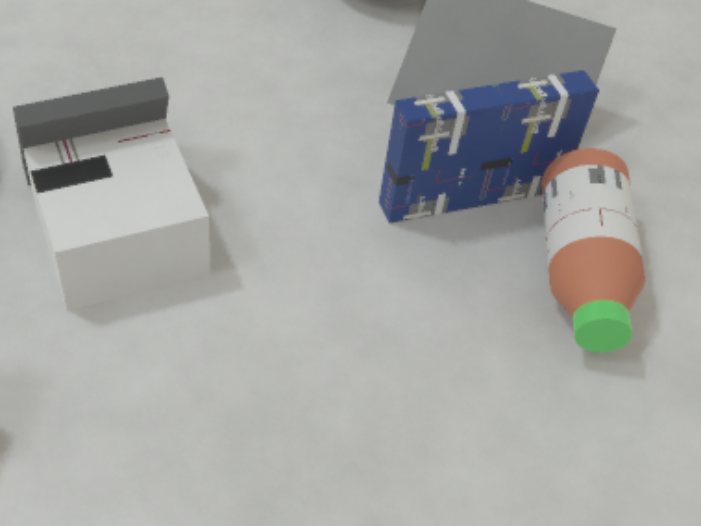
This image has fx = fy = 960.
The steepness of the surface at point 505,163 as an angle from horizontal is 90°.
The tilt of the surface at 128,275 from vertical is 0°.
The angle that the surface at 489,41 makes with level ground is 47°.
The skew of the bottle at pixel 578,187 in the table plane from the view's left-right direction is 86°.
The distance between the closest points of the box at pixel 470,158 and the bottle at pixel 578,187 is 0.6cm.
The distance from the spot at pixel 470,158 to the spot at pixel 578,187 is 6.5cm.
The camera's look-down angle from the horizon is 48°.
